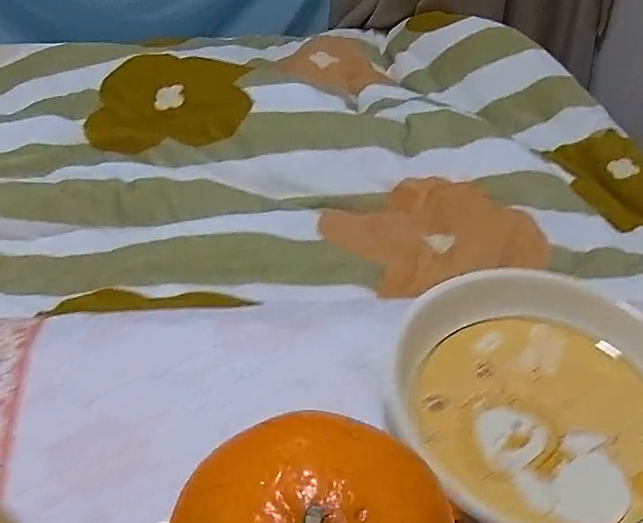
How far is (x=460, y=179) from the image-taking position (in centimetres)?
87.7

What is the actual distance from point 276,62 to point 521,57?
44.2 cm

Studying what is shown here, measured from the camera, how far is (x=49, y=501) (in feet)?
0.98

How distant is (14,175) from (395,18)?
0.82 m

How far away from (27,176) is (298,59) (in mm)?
530

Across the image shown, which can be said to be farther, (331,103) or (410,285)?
(331,103)

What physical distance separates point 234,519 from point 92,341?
1.011 ft

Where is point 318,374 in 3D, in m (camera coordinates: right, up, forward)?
(-0.002, -0.065, 0.378)

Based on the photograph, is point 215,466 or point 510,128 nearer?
point 215,466

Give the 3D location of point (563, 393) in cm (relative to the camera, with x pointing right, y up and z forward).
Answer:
(14.5, -7.5, 37.0)

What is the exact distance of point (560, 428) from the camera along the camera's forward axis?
35.0 centimetres

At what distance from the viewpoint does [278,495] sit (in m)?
0.11

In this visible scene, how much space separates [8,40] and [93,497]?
1.40 metres

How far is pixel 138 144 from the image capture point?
3.001 feet

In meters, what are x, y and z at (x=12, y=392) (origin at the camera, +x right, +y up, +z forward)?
(-0.183, -0.072, 0.355)

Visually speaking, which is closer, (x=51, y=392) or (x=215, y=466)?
(x=215, y=466)

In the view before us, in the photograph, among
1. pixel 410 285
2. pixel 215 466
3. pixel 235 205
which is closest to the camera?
pixel 215 466

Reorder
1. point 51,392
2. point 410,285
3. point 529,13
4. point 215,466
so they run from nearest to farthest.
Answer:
point 215,466 < point 51,392 < point 410,285 < point 529,13

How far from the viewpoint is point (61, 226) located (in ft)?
2.58

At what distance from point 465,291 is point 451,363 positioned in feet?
0.16

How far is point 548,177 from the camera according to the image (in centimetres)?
88.1

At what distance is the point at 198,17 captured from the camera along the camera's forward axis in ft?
4.77

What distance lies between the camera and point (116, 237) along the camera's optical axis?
77.5cm
